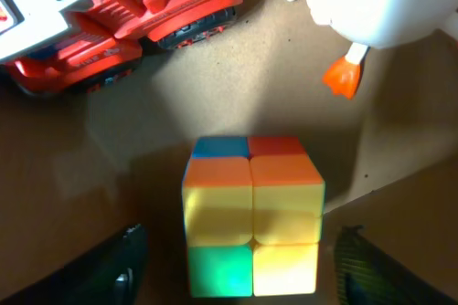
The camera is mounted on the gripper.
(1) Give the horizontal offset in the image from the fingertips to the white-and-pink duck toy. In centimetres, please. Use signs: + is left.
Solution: -4.5
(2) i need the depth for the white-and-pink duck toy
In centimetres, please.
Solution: 8.9
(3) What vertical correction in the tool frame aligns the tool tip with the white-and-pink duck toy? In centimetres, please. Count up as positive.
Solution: +6.9
